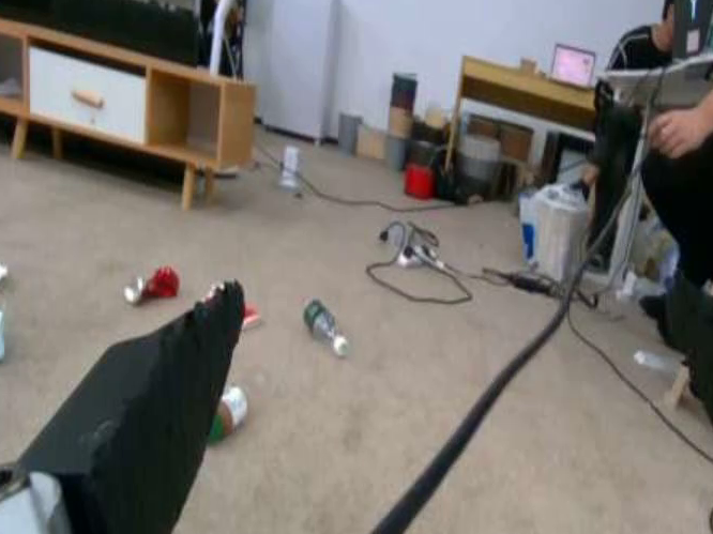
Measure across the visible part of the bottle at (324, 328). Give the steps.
Real size ≈ 14.3 cm
Opposite edges: (309, 303), (341, 356)
Size in pixels = √((341 - 309)² + (356 - 303)²) = 62 px
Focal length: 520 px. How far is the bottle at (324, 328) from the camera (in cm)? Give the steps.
Distance from the camera = focal length · real size / size in pixels = 520 · 14.3 / 62 = 119.9 cm
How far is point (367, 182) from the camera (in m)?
3.547
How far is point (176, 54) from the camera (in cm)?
220.2
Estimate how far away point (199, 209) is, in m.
2.080
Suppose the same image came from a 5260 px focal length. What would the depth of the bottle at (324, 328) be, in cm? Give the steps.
Distance from the camera = focal length · real size / size in pixels = 5260 · 14.3 / 62 = 1213.2 cm
